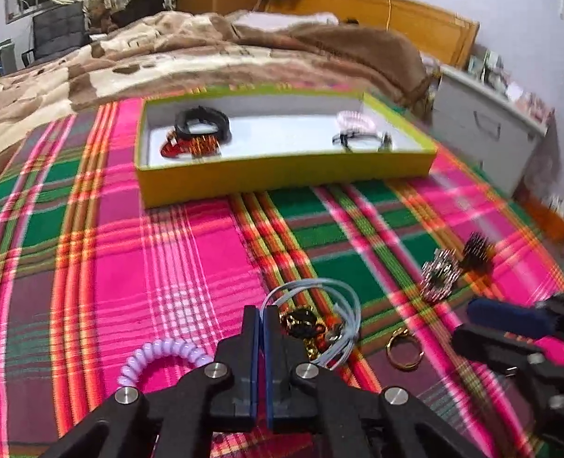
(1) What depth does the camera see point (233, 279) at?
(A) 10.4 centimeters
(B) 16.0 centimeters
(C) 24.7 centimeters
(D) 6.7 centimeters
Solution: B
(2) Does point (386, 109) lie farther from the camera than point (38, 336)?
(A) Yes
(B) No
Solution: A
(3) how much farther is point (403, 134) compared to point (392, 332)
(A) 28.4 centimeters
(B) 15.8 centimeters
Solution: B
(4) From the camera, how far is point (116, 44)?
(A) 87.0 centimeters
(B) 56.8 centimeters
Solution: A
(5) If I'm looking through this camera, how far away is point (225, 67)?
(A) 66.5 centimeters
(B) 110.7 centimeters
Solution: A
